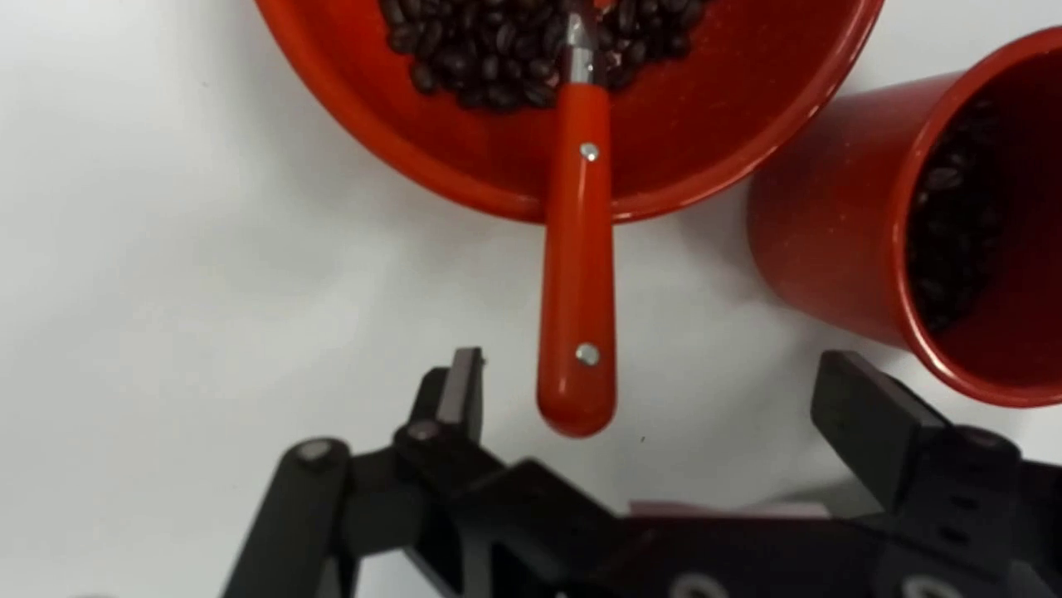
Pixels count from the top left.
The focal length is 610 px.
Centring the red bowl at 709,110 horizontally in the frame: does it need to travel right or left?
left

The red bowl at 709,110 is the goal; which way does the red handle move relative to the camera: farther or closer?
farther

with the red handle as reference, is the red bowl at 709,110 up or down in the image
up

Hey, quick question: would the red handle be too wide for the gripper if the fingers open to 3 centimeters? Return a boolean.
false

